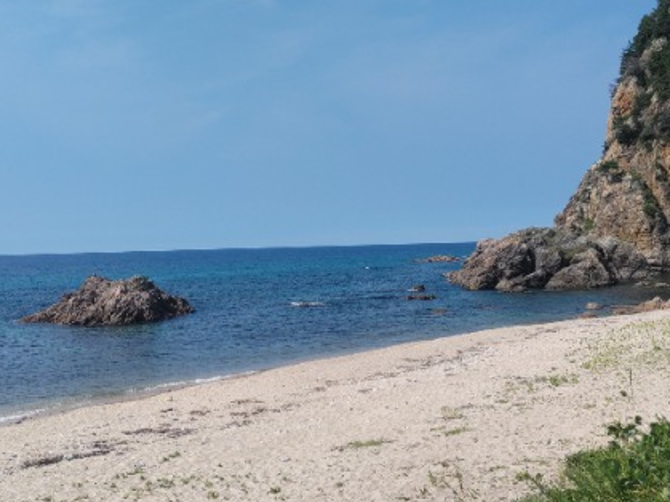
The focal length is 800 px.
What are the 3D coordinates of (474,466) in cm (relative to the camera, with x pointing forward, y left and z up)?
(1130, -196, -302)

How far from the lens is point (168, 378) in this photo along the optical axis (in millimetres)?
30863

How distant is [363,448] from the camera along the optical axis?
44.5ft

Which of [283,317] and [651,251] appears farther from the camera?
[651,251]

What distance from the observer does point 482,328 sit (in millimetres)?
43801

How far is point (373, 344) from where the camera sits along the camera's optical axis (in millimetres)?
38638

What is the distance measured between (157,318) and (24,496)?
41.9 metres

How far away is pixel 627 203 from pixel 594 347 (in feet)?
193

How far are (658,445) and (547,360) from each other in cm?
1501

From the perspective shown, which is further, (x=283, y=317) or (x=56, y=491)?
(x=283, y=317)

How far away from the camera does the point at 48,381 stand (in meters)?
31.2

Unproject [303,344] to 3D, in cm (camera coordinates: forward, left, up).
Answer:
(3934, 153, -455)

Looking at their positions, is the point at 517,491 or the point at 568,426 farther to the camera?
the point at 568,426

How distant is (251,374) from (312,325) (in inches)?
743

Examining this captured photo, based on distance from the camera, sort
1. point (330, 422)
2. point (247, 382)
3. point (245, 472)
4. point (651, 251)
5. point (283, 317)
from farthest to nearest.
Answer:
1. point (651, 251)
2. point (283, 317)
3. point (247, 382)
4. point (330, 422)
5. point (245, 472)

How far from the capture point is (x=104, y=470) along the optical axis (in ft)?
47.4

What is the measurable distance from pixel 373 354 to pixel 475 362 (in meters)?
7.83

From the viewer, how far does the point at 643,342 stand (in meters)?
22.6

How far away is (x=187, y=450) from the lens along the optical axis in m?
15.5

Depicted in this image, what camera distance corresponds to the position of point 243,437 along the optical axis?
16.2 m

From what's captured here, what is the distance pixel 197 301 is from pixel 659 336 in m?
50.7

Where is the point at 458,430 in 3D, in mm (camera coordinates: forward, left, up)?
(13792, -2122, -3087)

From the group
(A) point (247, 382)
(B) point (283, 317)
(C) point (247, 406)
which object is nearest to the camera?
(C) point (247, 406)
